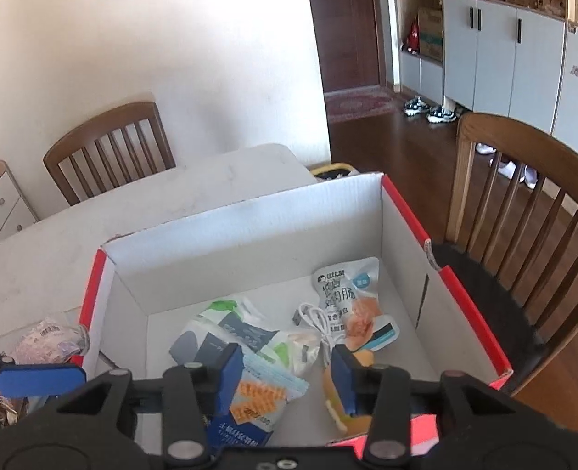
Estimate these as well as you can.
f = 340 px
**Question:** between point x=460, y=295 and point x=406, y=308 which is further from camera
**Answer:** point x=406, y=308

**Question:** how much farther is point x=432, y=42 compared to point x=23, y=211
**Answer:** 98.6 centimetres

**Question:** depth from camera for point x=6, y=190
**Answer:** 98.5 centimetres

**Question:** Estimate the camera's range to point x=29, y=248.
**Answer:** 52.6 centimetres

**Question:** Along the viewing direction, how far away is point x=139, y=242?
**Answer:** 29.8 centimetres

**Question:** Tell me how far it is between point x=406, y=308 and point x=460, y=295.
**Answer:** 12.0 centimetres

